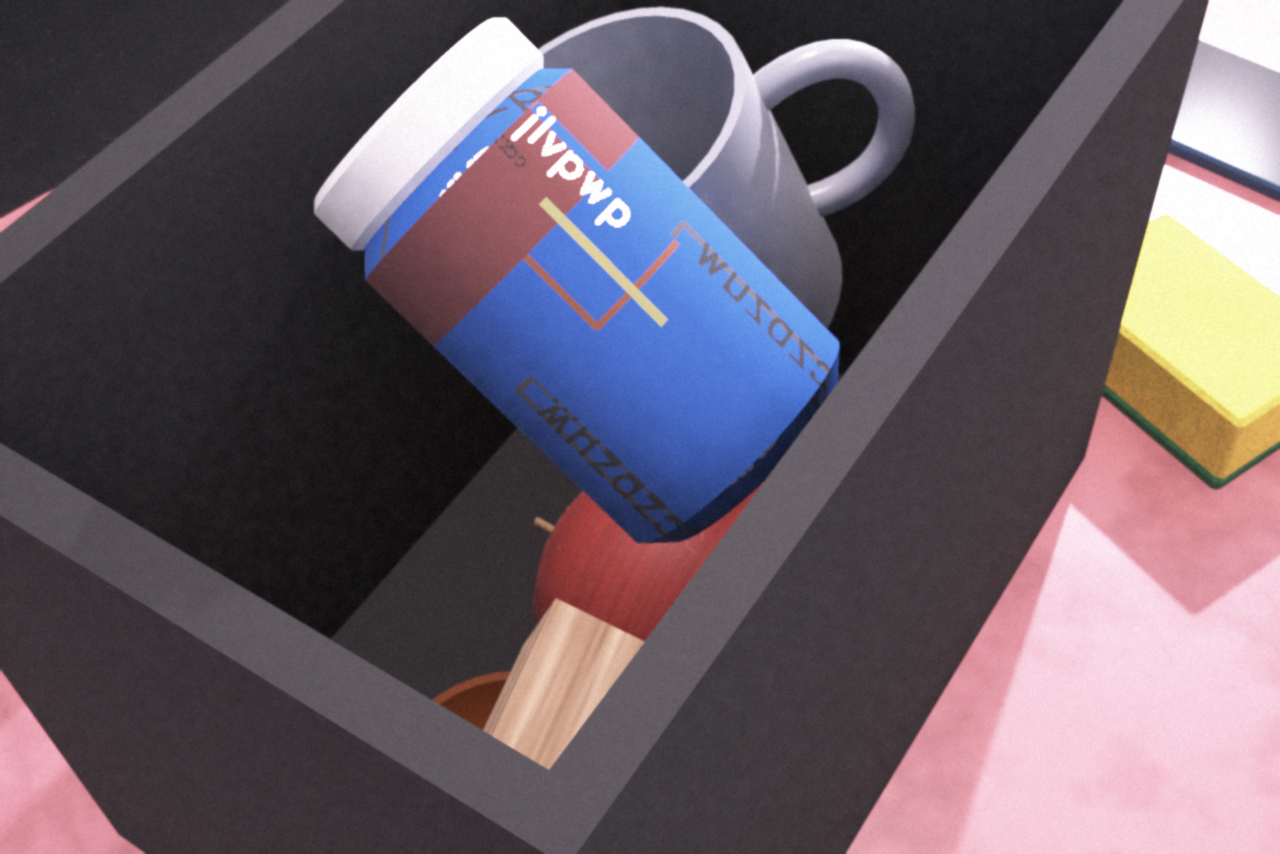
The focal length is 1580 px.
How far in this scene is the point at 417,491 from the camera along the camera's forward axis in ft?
1.822

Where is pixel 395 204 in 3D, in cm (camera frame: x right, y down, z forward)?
(-5.1, -4.7, 33.3)

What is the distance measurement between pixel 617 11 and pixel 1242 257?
283mm

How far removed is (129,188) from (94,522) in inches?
3.99

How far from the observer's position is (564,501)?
0.578 m

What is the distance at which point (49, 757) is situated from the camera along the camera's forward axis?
52.6cm

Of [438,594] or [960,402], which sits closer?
[960,402]

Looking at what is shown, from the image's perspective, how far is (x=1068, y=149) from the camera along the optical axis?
36.4 cm

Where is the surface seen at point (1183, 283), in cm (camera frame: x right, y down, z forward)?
(20.0, -5.3, 58.2)

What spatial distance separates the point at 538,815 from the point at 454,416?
30.1 centimetres

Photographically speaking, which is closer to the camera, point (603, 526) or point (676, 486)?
point (676, 486)

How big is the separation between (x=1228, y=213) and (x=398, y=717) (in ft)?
1.628

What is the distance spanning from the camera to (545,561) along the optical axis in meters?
0.429

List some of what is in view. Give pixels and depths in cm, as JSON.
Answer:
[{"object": "jar", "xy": [581, 286], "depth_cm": 33.0}]

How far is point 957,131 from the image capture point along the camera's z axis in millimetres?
492

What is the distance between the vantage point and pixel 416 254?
1.091 ft

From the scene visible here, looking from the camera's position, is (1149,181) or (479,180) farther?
(1149,181)

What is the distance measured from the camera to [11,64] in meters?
2.069
